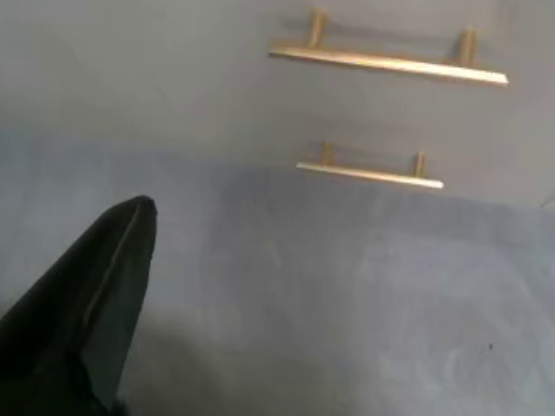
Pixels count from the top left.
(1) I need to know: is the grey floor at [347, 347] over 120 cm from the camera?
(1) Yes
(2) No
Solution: (2)
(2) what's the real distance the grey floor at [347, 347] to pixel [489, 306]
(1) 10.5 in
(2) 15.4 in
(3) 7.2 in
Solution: (3)
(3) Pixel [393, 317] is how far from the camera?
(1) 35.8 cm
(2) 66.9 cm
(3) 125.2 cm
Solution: (2)
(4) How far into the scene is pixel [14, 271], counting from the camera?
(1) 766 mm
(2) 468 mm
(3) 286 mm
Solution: (1)
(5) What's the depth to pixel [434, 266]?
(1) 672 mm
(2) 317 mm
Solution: (1)
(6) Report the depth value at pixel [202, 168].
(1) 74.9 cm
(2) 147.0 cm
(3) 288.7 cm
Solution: (1)
